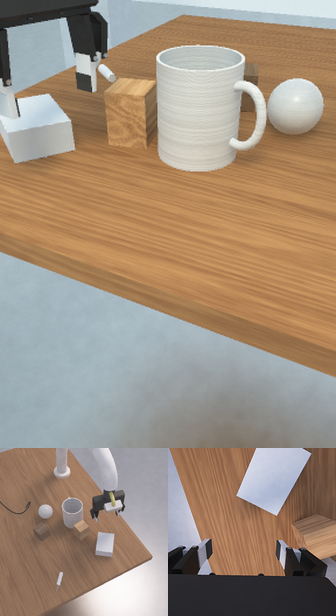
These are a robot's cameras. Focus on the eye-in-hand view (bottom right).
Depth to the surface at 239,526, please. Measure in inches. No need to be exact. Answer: Approximately 9 inches.
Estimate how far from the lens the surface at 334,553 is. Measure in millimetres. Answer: Approximately 178 millimetres.
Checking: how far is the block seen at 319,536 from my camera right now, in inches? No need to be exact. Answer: Approximately 7 inches.
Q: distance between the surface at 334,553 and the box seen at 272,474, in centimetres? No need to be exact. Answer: Approximately 15 centimetres.
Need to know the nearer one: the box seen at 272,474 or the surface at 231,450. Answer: The box seen at 272,474.
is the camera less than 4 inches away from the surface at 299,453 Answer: No.
